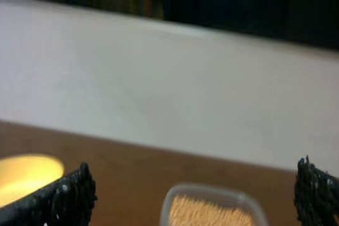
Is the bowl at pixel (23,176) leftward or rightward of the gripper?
Left for the bowl at pixel (23,176).
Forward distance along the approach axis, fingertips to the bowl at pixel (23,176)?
Approximately 17.9 centimeters.
